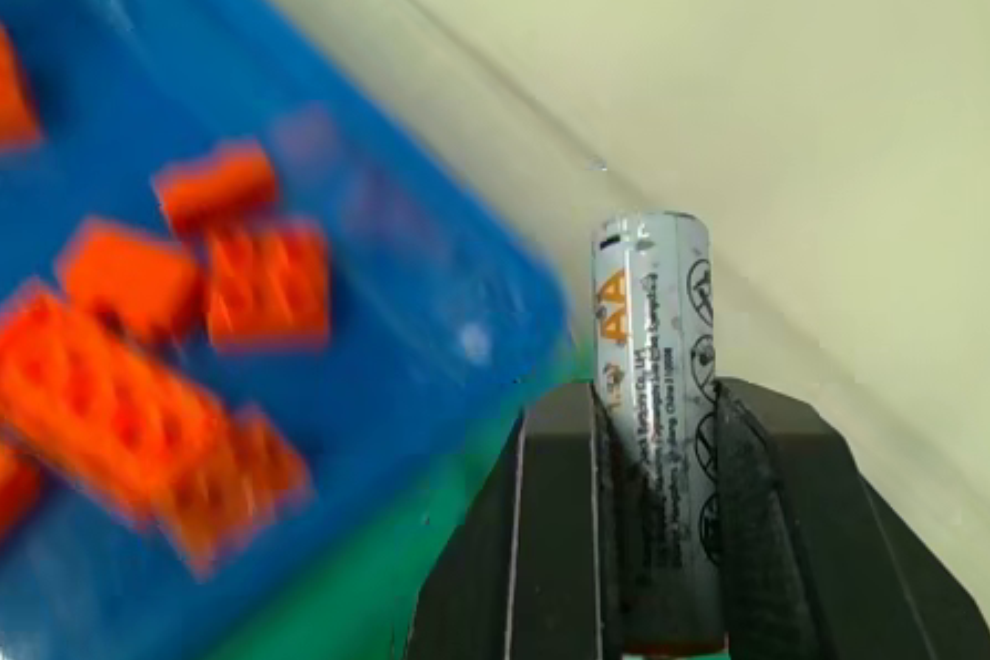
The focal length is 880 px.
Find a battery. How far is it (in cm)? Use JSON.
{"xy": [652, 275], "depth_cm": 9.6}
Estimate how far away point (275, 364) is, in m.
0.23
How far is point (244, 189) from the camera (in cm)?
24.3
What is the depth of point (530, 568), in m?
0.07
